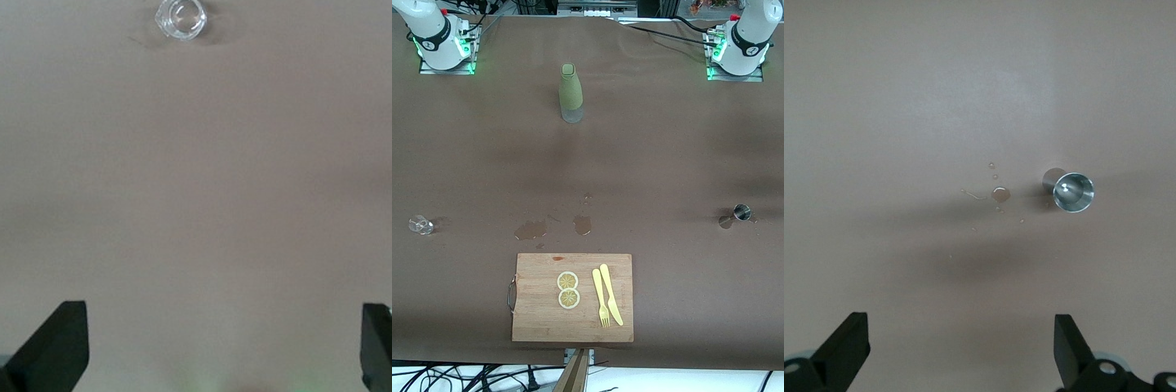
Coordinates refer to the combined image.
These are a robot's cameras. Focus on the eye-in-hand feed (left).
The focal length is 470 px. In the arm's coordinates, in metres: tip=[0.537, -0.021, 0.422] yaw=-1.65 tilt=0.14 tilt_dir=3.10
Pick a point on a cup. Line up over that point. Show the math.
Cup: pixel (180, 17)
Where the gripper would land: (244, 105)
Error right in the image ≈ -0.072 m
Error up in the image ≈ 0.106 m
Image right, in the arm's axes = (cos(yaw), sin(yaw)) = (cos(-1.65), sin(-1.65)) = (-0.079, -0.997)
Image up, in the arm's axes = (-sin(yaw), cos(yaw)) = (0.997, -0.079)
Move = error right · image right + error up · image up = -0.072 · (-0.079, -0.997) + 0.106 · (0.997, -0.079) = (0.111, 0.063) m
Target = tip + move = (0.537, -0.021) + (0.111, 0.063) = (0.648, 0.042) m
Distance to move = √(0.111² + 0.063²) = 0.128 m
Lined up before the move (within 0.02 m)? 0.128 ≥ 0.02, so no
